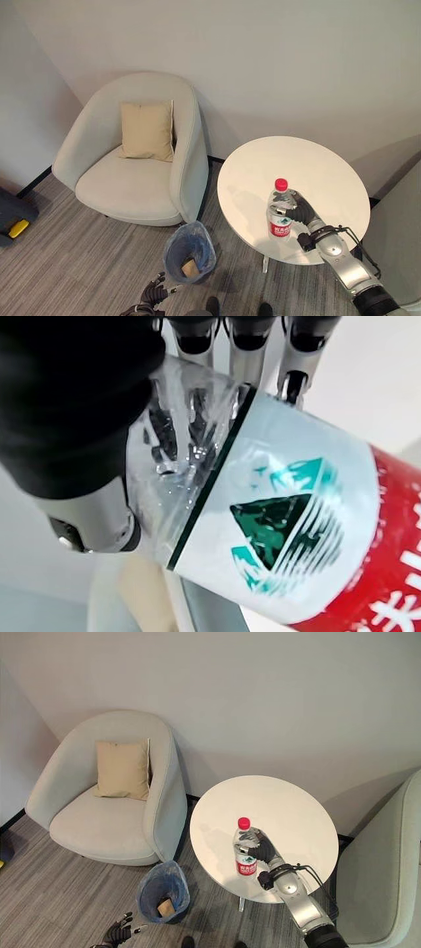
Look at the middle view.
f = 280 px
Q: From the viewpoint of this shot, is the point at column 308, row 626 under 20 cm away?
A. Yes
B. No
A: A.
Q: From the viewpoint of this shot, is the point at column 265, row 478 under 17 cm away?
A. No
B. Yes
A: B.
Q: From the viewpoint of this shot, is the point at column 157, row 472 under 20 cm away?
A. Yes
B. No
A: A.
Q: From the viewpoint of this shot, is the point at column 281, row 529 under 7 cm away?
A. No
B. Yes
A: A.
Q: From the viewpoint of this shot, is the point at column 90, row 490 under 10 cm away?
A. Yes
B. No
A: A.
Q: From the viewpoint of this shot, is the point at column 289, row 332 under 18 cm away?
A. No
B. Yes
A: B.
